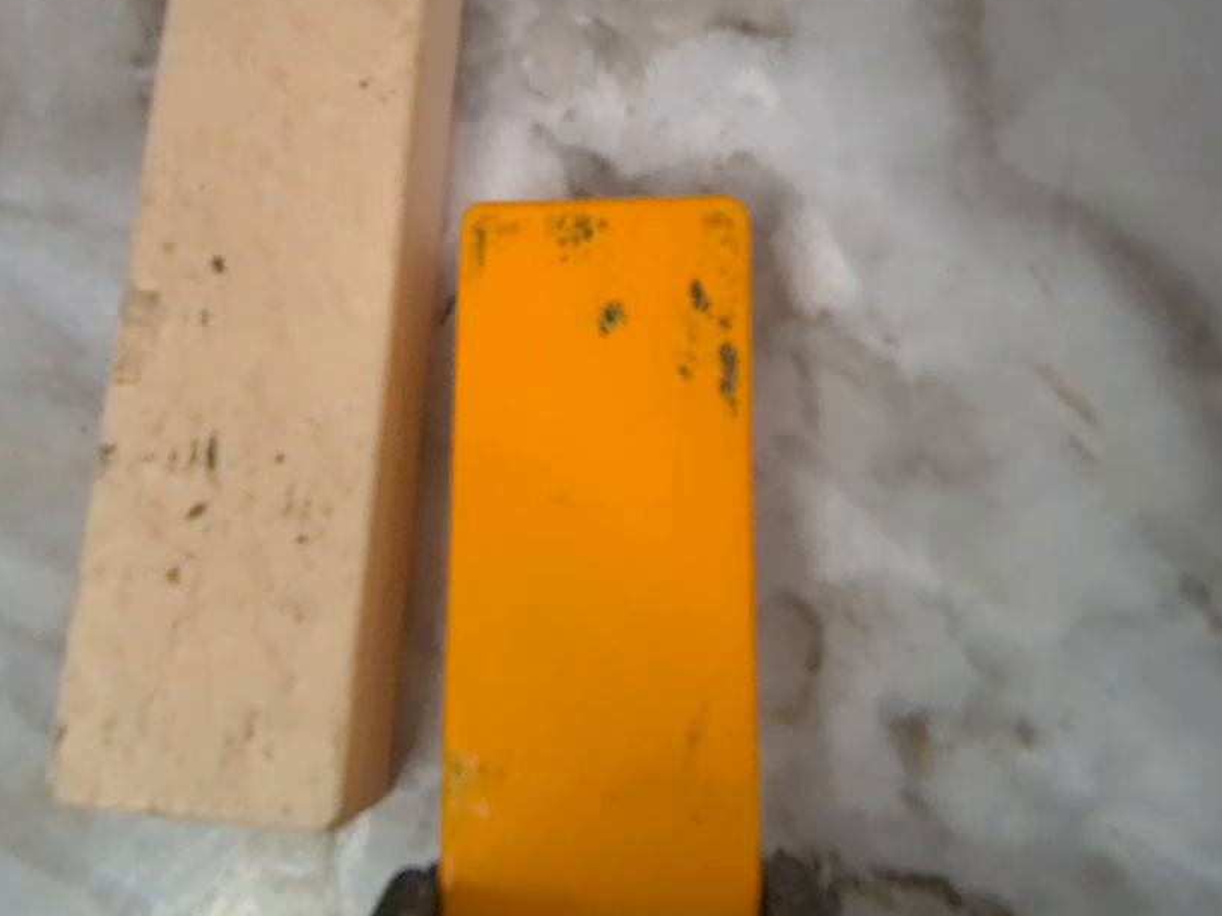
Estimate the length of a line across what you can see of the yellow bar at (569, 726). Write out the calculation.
Physical size ≈ 2.7 cm
Endpoints: (446, 726), (755, 726)
Apparent size = 755 - 446 = 309 px
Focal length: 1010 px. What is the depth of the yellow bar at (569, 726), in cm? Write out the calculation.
Depth = focal length × physical size / apparent size = 1010 × 2.7 / 309 = 8.8 cm
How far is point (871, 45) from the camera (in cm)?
11.4
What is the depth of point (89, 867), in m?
0.11
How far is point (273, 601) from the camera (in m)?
0.10
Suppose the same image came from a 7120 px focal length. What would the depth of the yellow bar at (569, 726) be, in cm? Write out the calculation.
Depth = focal length × physical size / apparent size = 7120 × 2.7 / 309 = 62.2 cm
